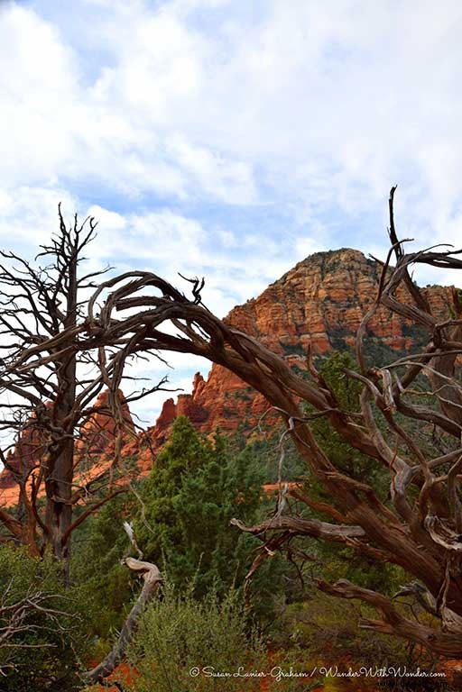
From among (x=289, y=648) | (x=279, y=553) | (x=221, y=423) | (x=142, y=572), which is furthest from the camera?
(x=221, y=423)

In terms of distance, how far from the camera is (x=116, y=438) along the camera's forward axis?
364cm

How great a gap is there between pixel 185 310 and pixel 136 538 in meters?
10.2

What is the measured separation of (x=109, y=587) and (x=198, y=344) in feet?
38.1

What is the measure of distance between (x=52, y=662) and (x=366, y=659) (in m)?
5.10

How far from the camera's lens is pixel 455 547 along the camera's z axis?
382 centimetres

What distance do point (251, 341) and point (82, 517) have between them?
518 centimetres

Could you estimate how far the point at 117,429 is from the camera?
12.1 feet

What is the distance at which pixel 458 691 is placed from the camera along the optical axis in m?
6.13

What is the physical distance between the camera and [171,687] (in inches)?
168

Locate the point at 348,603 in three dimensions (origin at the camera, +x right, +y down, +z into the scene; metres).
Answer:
(2.15, 4.70, 9.40)

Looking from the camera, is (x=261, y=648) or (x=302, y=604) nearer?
(x=261, y=648)

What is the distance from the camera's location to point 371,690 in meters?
7.62

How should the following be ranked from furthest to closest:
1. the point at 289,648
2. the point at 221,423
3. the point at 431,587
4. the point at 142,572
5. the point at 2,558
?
the point at 221,423 > the point at 289,648 > the point at 142,572 > the point at 2,558 > the point at 431,587

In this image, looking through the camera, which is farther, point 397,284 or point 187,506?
point 187,506

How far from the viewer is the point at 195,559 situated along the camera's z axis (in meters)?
11.7

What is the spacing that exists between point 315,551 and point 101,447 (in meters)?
11.0

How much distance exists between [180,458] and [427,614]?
8.00m

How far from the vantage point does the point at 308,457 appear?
439cm

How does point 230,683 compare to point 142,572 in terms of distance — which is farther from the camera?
point 142,572

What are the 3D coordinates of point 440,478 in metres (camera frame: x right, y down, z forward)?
(1.72, 1.09, 4.22)

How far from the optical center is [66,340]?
3.32 m

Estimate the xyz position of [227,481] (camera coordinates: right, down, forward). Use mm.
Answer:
(-74, 3185, 12070)
